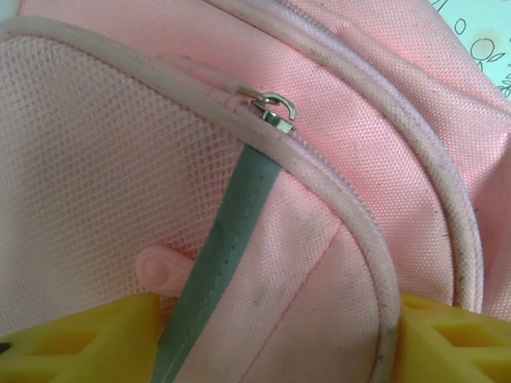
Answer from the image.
What lateral and vertical jog brings the TCP onto the line toward the backpack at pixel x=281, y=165? Use cm. Roughly is fine. Digits only. Use signs: + is right and down.
=> [0, -5]
In the wrist cam, what up/down offset separates the end effector's pointing axis from the metal zip slider? Use cm. Roughly is fine. Digits only. Positive means down.
=> -6
How far back from the lens is the metal zip slider? Use cm. Roughly is fine. Digits only.
=> 9
